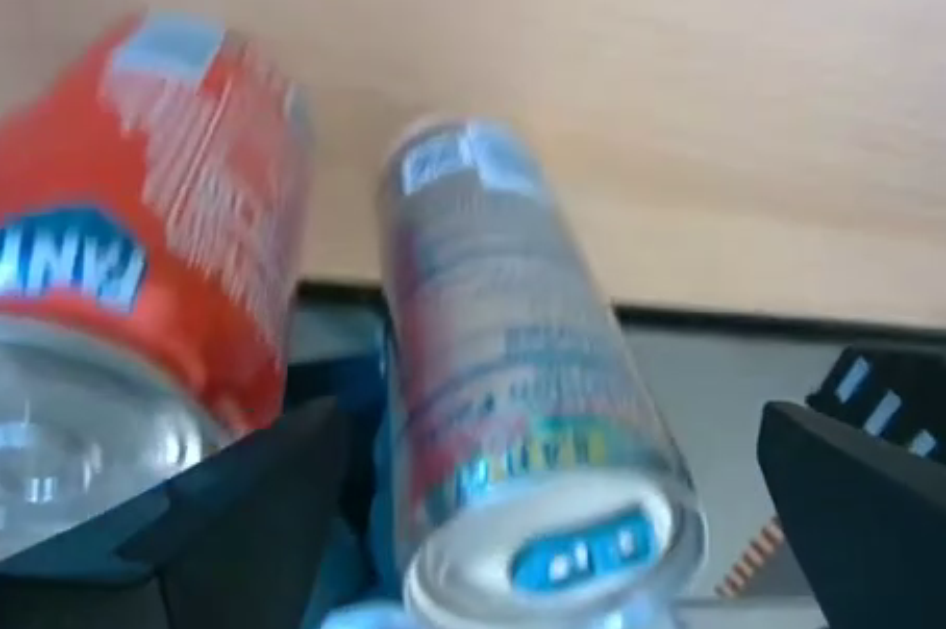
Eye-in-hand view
Trimming one side off the image so that the red can at (61, 378) stays in, which side goes, the left or right?
Right.
To drag the slim blue-and-silver can at (519, 430) away from the red can at (61, 378), should I pull it rightward in the picture?
Yes.
